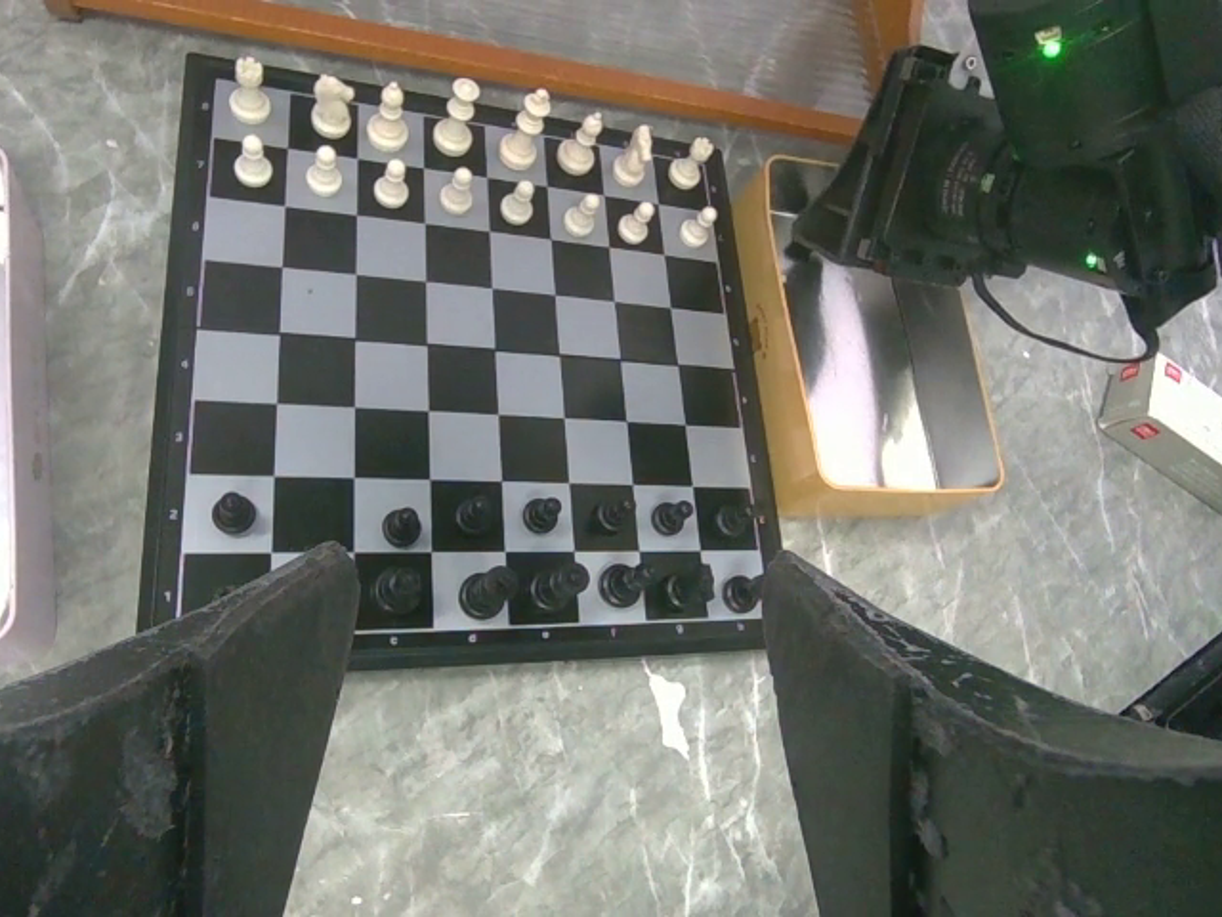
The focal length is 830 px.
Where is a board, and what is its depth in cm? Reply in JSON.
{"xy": [421, 358], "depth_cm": 37.1}
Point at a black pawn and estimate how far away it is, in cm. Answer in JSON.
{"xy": [235, 511], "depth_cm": 32.0}
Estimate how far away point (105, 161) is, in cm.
36.7
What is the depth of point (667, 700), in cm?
37.9
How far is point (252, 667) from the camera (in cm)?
10.4
